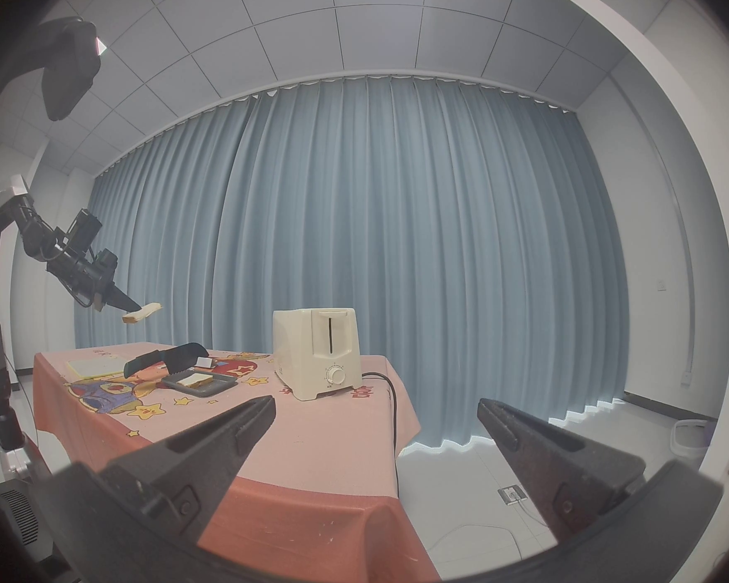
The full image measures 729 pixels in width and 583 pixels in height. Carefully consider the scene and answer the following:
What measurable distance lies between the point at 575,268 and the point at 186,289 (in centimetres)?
274.3

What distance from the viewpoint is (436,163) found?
50.45 inches

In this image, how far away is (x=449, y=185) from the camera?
1265 mm

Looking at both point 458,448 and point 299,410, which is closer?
point 299,410

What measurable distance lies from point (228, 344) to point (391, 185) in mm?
1460

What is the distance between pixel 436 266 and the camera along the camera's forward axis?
48.02 inches

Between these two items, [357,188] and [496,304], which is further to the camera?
[357,188]

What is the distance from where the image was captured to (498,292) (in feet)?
3.877

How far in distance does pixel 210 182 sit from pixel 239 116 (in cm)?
68.0

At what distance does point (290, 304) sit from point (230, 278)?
0.481m

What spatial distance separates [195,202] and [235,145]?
0.555 m

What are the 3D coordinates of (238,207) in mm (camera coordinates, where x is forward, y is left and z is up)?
(1362, 887, 587)

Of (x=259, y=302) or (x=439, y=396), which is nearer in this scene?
(x=439, y=396)

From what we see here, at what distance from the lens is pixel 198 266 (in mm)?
1332

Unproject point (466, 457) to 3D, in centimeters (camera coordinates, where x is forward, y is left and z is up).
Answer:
(103.4, -60.5, -101.0)

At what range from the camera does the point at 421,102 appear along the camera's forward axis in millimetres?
1331

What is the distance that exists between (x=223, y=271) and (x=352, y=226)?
89.6cm

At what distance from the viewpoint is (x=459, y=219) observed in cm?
123.4

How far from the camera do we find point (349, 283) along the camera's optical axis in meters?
1.255

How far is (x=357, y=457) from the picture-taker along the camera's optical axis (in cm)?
19.9

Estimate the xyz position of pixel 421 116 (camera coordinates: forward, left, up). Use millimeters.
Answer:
(1298, -393, 1283)
